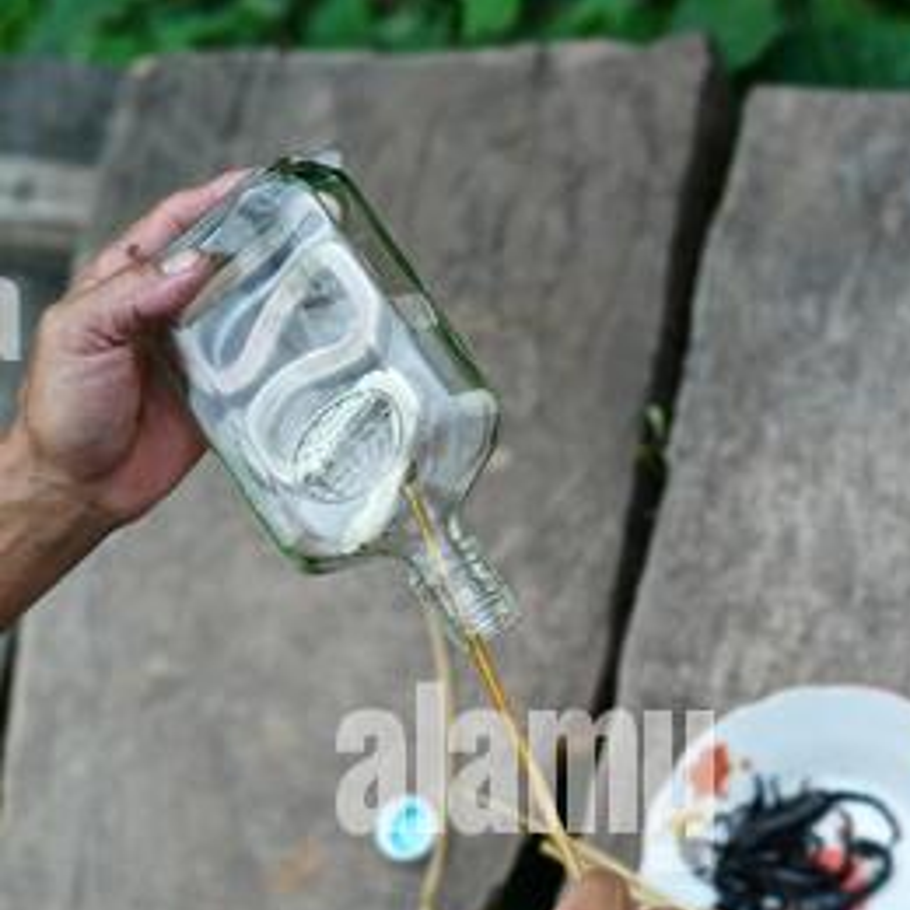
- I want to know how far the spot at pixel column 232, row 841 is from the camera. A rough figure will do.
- About 1.4 m.
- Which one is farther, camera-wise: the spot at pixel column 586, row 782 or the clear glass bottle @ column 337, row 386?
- The spot at pixel column 586, row 782.
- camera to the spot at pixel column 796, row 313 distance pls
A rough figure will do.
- 1.3 m or so.
